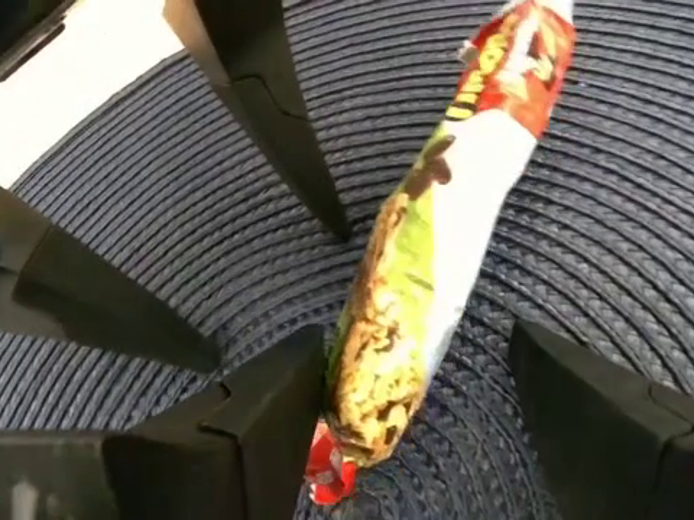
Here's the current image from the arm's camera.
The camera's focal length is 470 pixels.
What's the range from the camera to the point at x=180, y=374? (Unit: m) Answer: I'd say 0.128 m.
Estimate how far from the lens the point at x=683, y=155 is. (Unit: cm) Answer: Estimated at 10.6 cm.
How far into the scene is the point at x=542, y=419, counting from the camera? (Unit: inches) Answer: That's 3.4 in.
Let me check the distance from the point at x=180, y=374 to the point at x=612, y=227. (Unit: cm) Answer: About 11.5 cm apart.
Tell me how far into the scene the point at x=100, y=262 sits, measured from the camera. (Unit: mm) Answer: It's about 111 mm away.
